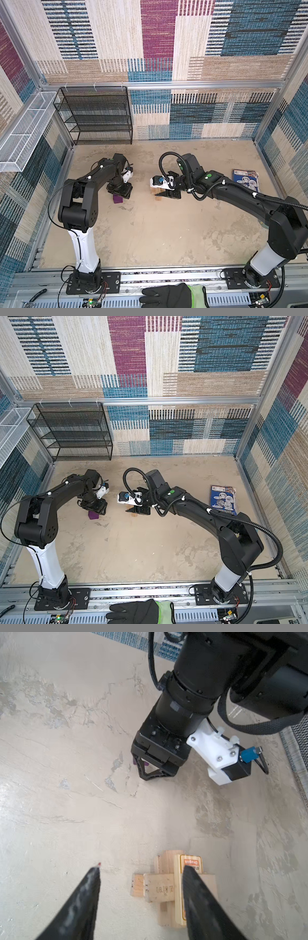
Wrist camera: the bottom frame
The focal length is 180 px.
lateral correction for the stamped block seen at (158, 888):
2 cm right
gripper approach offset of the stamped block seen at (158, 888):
6 cm
